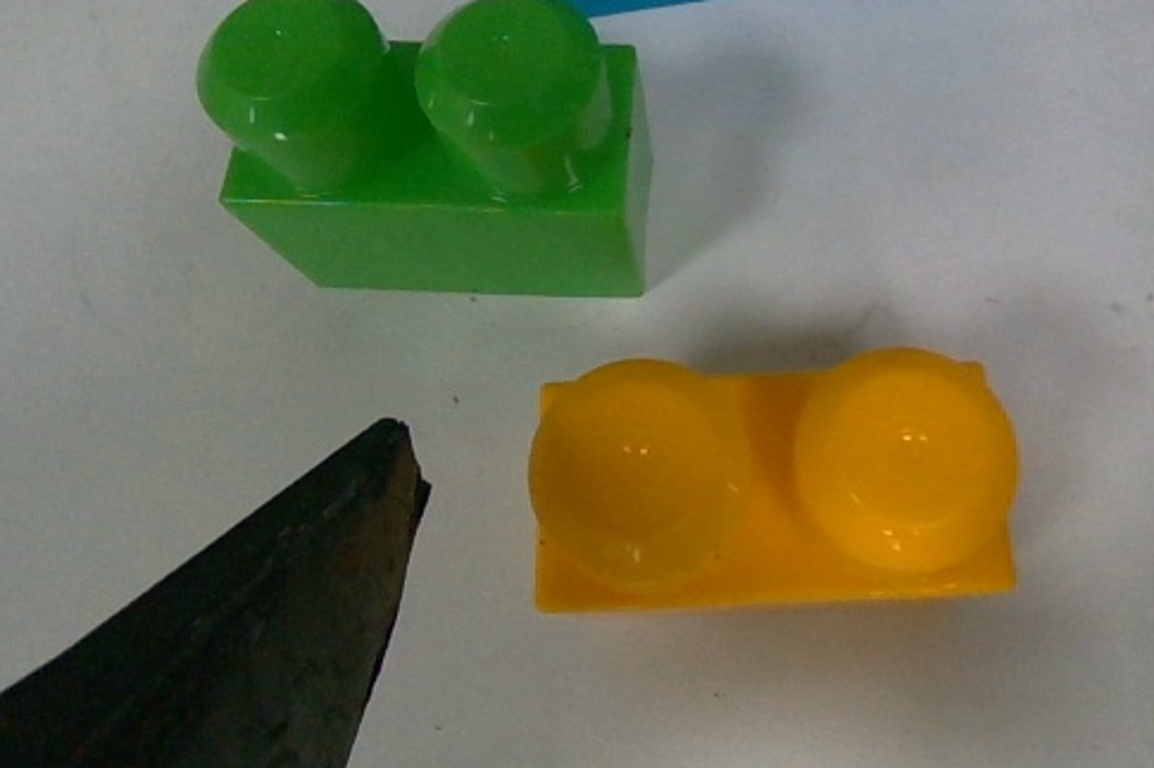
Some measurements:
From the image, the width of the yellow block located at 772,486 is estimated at 3 cm.
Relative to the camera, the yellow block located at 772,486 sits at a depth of 12 cm.
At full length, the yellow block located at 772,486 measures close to 6 cm.
